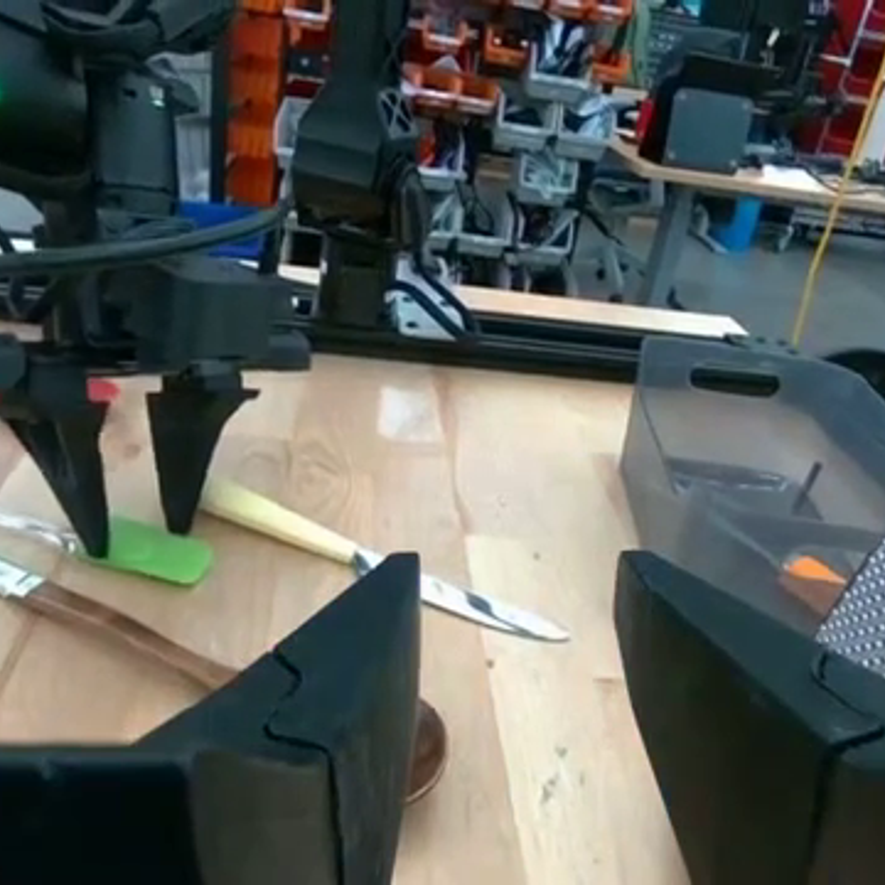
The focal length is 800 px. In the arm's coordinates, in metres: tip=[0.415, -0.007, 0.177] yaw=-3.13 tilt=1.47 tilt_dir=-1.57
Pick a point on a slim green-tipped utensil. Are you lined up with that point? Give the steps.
Slim green-tipped utensil: pixel (158, 554)
Going straight down, the gripper lands: below the picture
Error right in the picture ≈ -0.121 m
Error up in the picture ≈ 0.216 m
Picture right, in the arm's axes = (cos(yaw), sin(yaw)) = (cos(-3.13), sin(-3.13)) = (-1.000, -0.012)
Picture up, in the arm's axes = (-sin(yaw), cos(yaw)) = (0.012, -1.000)
Move = error right × picture right + error up × picture up = -0.121 × (-1.000, -0.012) + 0.216 × (0.012, -1.000) = (0.124, -0.215) m
New position = tip + move = (0.415, -0.007) + (0.124, -0.215) = (0.539, -0.222) m
Distance to move = √(0.124² + (-0.215)²) = 0.248 m
Lined up (within 0.02 m)? 0.248 ≥ 0.02, so no
